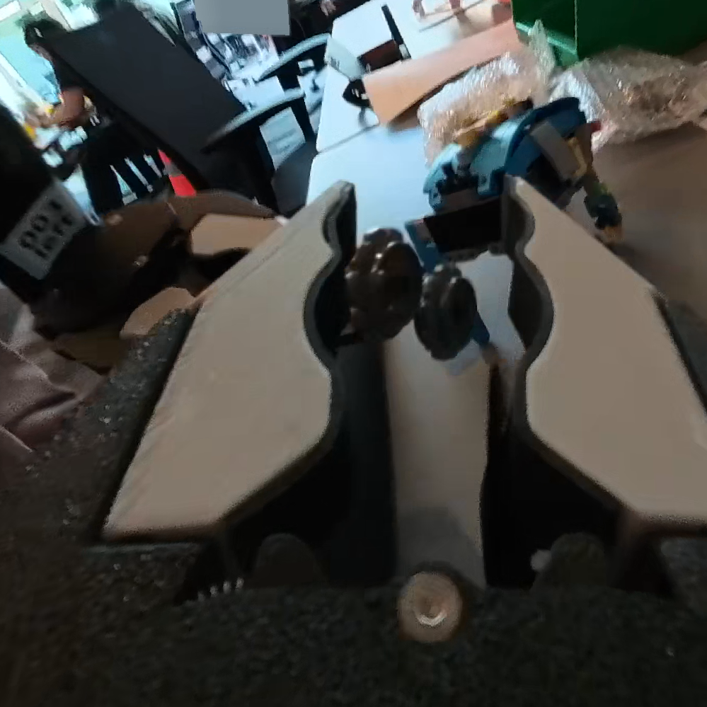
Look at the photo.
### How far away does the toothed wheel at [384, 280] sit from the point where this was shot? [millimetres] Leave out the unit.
189

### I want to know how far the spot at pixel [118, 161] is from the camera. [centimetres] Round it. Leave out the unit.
344

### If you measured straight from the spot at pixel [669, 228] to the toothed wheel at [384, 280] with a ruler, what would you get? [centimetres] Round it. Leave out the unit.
24

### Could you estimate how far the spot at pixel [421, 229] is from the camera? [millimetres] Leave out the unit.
313

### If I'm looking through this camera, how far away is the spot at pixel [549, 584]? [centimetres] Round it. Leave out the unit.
6

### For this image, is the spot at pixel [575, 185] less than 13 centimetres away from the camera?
Nope

